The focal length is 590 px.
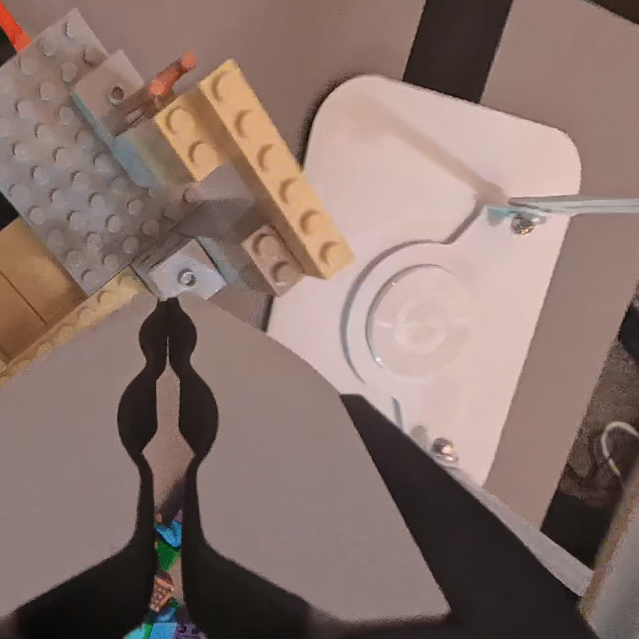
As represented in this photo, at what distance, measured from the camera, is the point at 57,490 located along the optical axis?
0.071m

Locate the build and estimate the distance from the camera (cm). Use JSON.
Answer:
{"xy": [45, 184], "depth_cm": 15.7}

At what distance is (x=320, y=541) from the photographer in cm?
7.3

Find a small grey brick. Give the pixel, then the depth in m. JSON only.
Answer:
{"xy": [181, 274], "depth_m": 0.156}

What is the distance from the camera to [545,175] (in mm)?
368

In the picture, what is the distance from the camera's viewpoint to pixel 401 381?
1.141ft

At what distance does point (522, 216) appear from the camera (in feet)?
1.105

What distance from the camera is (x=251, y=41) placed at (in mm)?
274

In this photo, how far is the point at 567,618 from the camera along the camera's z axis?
7.2cm

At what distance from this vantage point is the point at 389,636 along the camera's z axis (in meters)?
0.065

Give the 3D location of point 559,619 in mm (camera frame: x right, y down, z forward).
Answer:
(24, 33, 71)
